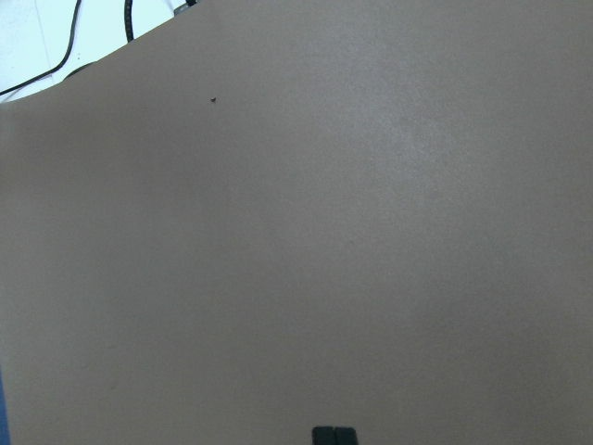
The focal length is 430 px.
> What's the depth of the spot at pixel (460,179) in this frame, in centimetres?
22
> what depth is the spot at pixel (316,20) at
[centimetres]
27
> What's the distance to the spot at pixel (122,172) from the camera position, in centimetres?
27
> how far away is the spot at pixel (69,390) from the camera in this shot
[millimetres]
237
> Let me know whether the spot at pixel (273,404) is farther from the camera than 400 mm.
No.
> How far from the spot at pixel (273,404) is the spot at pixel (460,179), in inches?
6
